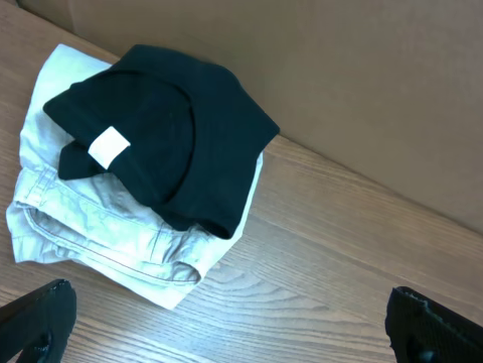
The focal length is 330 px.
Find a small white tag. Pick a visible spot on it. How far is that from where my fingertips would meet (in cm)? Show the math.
Where the fingertips would meet: pixel (230, 298), depth ≈ 9.5 cm
Small white tag: pixel (110, 142), depth ≈ 31.4 cm
Ahead = object depth − fingertip depth = 31.4 − 9.5 = 21.9 cm
Right of the fingertips ≈ -11.8 cm
Down from the fingertips ≈ -7.2 cm
Straight-line distance = √(ahead² + right² + down²) = √(21.9² + (-11.8)² + (-7.2)²) = 25.9 cm
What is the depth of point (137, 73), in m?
0.351
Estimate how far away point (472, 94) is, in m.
0.382
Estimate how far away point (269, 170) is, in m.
0.560
